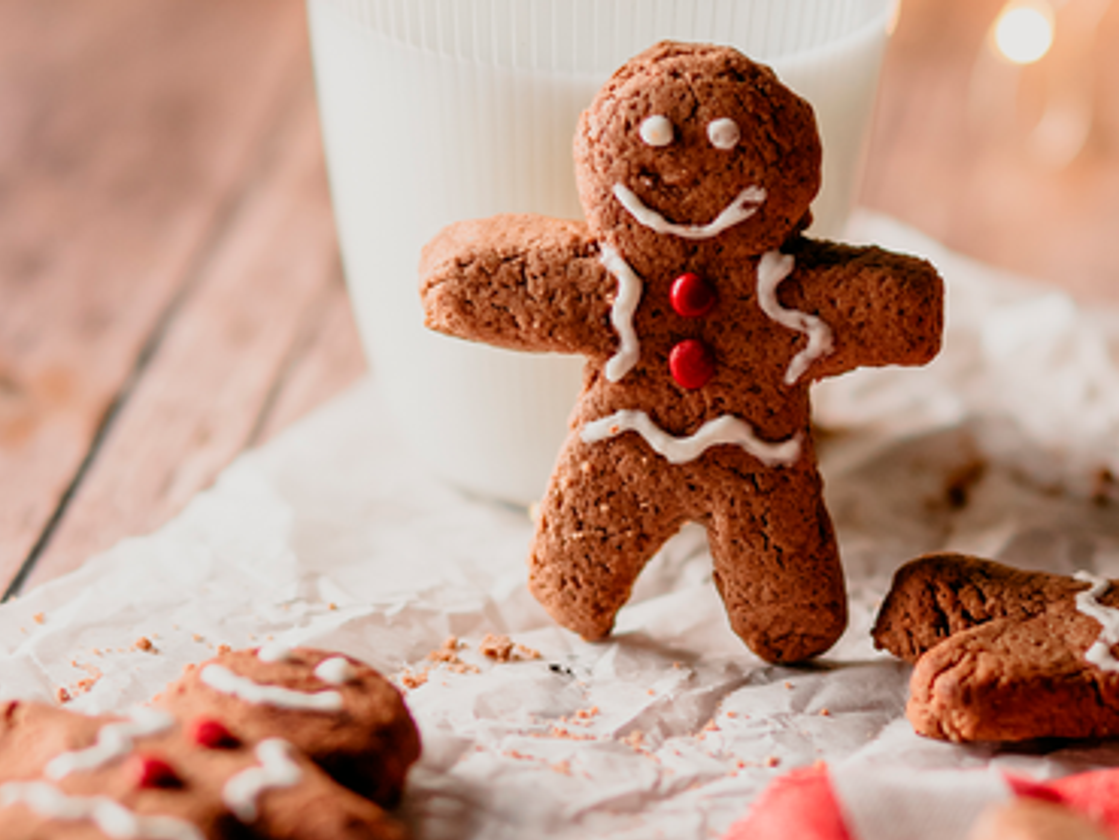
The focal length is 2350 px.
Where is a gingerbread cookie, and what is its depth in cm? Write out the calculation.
Location: (689, 341)
Edge pixels: (665, 43), (762, 656)
Apparent size = √((762 − 665)² + (656 − 43)²) = 621 px
True size ≈ 9.3 cm
Depth = focal length × true size / apparent size = 2350 × 9.3 / 621 = 35.2 cm
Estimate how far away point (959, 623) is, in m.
0.365
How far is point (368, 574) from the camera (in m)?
0.400
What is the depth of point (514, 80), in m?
0.371
